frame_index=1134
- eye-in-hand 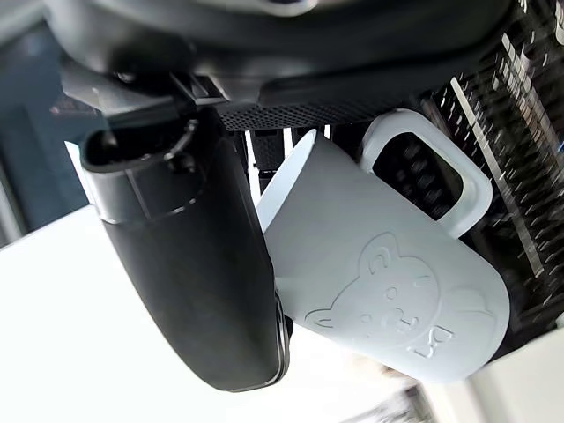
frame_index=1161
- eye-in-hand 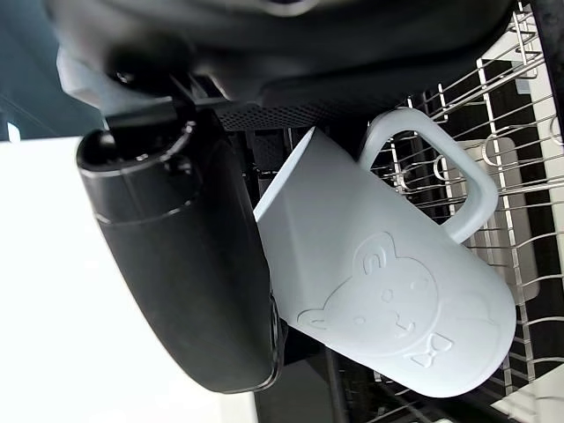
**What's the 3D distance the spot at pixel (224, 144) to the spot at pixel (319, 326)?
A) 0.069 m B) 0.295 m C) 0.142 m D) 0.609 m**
A) 0.069 m

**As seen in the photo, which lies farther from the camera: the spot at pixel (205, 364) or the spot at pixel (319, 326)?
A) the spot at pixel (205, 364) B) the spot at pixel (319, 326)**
B) the spot at pixel (319, 326)

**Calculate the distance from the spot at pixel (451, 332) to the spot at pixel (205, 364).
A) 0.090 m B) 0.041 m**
A) 0.090 m

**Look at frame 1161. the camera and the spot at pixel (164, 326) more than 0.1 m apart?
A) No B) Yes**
A) No

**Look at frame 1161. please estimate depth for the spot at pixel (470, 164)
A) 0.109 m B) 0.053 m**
A) 0.109 m

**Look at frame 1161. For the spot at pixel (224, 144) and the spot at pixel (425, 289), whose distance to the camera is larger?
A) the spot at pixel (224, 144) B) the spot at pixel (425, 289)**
B) the spot at pixel (425, 289)

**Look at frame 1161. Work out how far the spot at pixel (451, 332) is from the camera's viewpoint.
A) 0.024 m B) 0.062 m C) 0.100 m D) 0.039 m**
C) 0.100 m

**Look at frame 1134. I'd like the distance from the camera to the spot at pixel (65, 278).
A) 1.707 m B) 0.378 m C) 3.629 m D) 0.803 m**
D) 0.803 m

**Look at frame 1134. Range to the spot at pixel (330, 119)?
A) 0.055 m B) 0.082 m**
B) 0.082 m

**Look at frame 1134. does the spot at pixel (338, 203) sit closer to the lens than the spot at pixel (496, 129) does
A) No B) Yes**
B) Yes

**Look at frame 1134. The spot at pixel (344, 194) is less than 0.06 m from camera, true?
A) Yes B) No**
B) No

